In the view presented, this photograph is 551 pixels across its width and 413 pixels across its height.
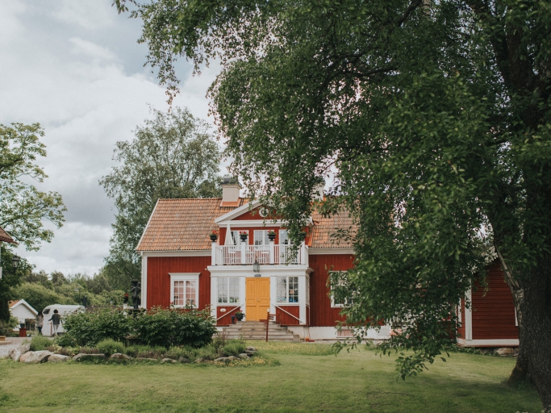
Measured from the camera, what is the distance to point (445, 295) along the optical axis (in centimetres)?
820

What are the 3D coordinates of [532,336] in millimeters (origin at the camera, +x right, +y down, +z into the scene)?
(3749, 1905, 8869)

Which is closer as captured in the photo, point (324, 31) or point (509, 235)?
point (509, 235)

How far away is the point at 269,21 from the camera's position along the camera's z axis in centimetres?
1053

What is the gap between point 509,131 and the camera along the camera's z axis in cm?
853

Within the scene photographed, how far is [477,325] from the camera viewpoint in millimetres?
20428

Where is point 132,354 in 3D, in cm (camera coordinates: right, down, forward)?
(-324, 335, 1356)

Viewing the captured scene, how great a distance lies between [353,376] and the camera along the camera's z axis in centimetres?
1276

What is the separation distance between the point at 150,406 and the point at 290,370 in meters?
4.17

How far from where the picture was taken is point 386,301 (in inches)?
305

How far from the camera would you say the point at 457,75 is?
7.35m

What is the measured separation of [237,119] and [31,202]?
82.0 feet

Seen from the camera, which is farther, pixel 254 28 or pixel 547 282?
pixel 254 28

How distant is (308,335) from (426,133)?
19805 mm

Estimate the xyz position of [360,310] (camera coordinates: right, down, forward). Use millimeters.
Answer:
(1115, 1376, 7943)

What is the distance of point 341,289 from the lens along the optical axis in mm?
9085

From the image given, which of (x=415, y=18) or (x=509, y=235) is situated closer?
(x=509, y=235)

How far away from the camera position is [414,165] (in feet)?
25.1

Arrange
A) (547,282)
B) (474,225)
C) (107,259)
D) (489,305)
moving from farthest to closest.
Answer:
(107,259)
(489,305)
(547,282)
(474,225)

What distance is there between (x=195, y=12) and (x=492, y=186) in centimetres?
472

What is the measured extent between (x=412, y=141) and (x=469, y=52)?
8.95ft

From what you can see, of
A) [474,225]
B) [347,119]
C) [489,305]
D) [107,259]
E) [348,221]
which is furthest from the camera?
[107,259]

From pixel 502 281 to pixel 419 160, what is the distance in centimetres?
1440
